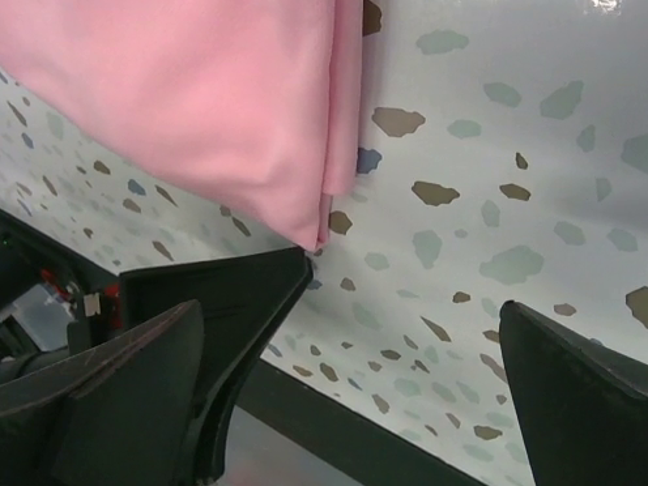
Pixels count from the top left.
### Give the depth of point [260, 361] relative to the camera. Answer in centimetres. Roughly is fine.
40 cm.

### Does point [25, 371] appear deeper in the image than point [133, 422]? Write 1 for yes and 0 for no.
1

### Which one is closer up, point [478, 102] or point [218, 60]?
Point [478, 102].

### Can you tell how far point [146, 1] is from the camera, in centimetres? Roughly is fine.
19 cm.

### Give me the depth of point [622, 263]. Answer in centimetres. Roughly is fine.
16 cm.

